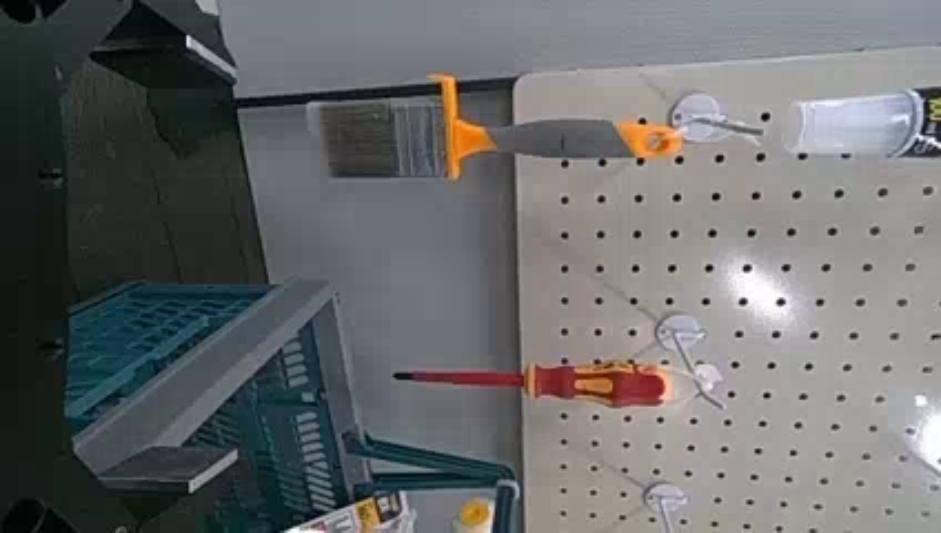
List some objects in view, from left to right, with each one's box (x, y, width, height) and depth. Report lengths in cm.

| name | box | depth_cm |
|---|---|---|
| teal plastic basket | [64, 282, 287, 251] | 35.1 |
| red screwdriver | [395, 362, 280, 44] | 33.5 |
| white pegboard | [515, 49, 426, 484] | 38.0 |
| metal pegboard hook | [644, 482, 44, 51] | 46.1 |
| metal pegboard hook | [655, 315, 71, 96] | 40.8 |
| metal pegboard hook | [668, 93, 95, 51] | 35.3 |

